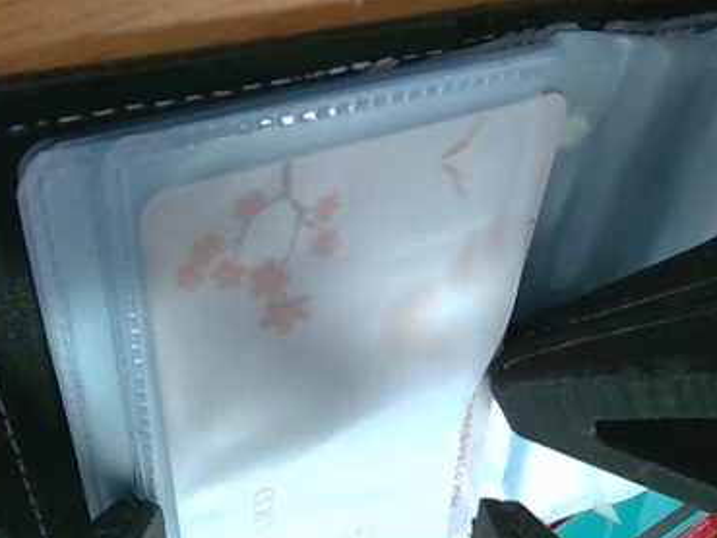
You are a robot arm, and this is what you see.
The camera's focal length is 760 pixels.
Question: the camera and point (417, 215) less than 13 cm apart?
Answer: yes

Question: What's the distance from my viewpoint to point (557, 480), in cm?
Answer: It's roughly 14.5 cm from the lens.

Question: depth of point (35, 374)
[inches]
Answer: 3.1 in.

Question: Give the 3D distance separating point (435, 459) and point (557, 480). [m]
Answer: Approximately 0.037 m.

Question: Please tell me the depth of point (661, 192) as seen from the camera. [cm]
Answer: About 10.6 cm.

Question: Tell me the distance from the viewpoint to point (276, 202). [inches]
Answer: I'd estimate 3.0 in.

